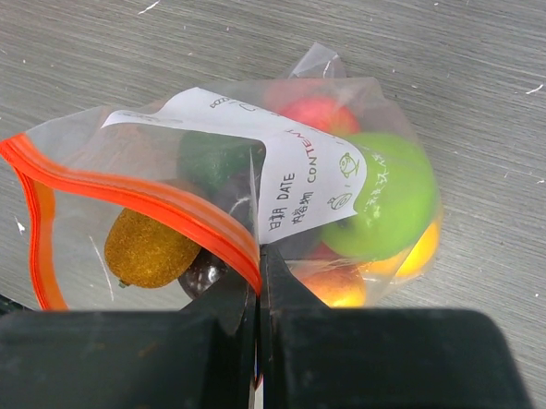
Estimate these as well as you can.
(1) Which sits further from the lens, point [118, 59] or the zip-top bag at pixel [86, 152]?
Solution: Point [118, 59].
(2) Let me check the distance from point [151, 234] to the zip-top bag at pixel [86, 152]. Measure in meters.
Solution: 0.062 m.
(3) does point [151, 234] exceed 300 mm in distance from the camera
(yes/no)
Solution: No.
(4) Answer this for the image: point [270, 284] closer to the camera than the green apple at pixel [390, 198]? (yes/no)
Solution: Yes.
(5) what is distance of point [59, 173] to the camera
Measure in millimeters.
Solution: 132 mm.
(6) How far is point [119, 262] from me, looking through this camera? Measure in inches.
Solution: 7.6 in.
